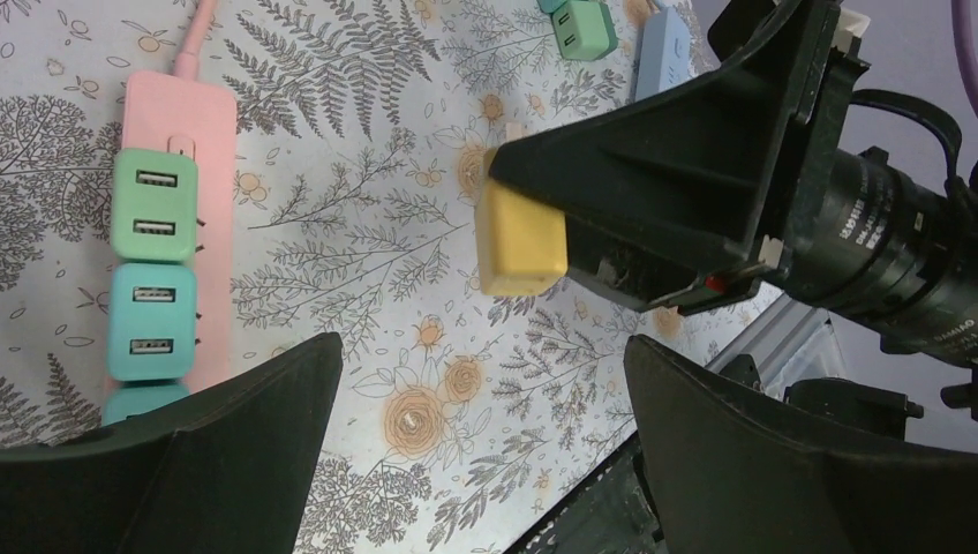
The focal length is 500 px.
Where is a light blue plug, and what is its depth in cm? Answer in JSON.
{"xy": [153, 287], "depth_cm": 17.4}
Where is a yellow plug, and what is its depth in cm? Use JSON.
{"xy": [520, 230], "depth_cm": 16.3}
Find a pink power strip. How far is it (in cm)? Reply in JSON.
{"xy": [181, 112], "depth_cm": 22.5}
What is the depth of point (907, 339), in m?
0.20
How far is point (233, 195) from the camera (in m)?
0.26
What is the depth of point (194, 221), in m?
0.18
